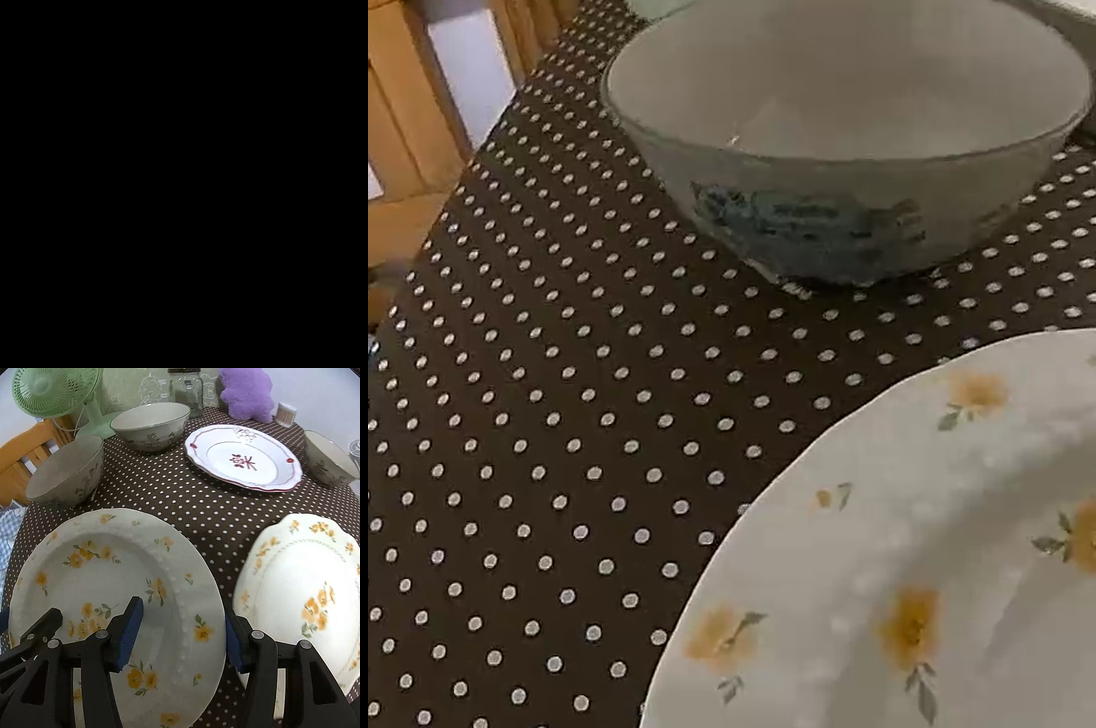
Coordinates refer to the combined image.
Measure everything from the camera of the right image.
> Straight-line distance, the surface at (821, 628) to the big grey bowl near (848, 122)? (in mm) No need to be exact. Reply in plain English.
Between the surface at (821, 628) and the big grey bowl near (848, 122), the distance is 172 millimeters.
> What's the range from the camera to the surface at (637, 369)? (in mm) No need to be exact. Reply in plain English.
The range from the camera to the surface at (637, 369) is 213 millimeters.
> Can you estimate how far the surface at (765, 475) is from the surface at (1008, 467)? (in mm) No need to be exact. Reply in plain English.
The straight-line distance between the surface at (1008, 467) and the surface at (765, 475) is 74 millimeters.
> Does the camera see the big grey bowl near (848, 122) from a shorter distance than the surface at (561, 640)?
no
